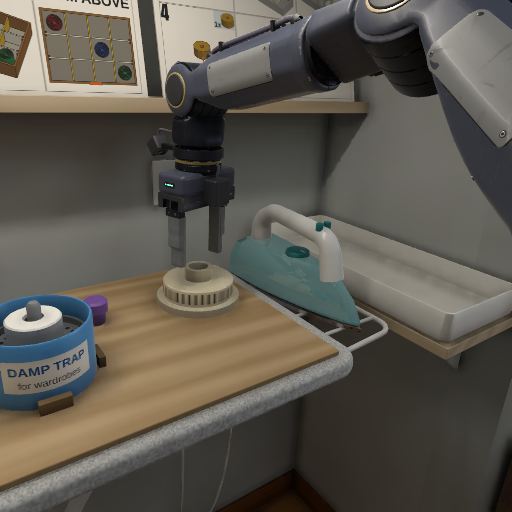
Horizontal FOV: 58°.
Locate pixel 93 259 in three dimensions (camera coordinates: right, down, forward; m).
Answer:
(-0.296, 0.006, 0.842)

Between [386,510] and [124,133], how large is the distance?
104.9 centimetres

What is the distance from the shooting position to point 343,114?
3.357 feet

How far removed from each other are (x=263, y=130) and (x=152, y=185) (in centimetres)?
27.1

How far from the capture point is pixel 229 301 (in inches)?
27.04

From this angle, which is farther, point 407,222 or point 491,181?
point 407,222

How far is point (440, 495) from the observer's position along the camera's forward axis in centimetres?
98.4

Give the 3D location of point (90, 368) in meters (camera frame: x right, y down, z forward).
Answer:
(-0.180, 0.122, 0.502)

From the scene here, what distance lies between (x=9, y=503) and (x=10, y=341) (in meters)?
0.155

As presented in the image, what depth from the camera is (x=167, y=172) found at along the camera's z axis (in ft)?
1.994

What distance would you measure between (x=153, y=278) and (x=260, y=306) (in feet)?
0.655

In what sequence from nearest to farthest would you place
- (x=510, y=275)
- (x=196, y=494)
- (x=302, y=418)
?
(x=510, y=275) → (x=196, y=494) → (x=302, y=418)

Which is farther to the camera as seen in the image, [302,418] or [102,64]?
[302,418]

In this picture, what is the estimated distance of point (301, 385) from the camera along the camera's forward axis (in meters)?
0.550

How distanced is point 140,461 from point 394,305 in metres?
0.457

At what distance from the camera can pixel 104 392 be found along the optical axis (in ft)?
1.628

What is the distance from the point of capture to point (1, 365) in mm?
442

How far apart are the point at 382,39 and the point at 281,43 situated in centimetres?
12.8

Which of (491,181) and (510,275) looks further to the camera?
(510,275)

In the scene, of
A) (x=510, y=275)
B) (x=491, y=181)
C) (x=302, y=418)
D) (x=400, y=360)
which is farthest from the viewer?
(x=302, y=418)

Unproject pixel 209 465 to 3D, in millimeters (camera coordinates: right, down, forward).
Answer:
(-121, 546, 1204)

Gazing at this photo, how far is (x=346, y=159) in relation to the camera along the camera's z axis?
40.90 inches

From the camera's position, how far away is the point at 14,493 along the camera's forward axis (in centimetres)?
38.3
